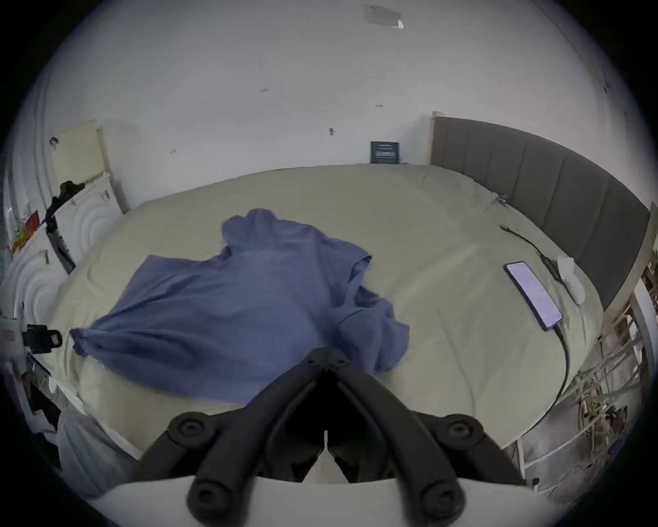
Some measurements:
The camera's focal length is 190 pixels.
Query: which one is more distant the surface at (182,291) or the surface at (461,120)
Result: The surface at (461,120).
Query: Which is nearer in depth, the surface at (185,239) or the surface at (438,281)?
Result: The surface at (438,281).
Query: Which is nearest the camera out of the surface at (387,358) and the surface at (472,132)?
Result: The surface at (387,358).
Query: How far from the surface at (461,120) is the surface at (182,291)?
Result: 45.7 in.
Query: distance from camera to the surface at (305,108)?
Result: 32.1 in.
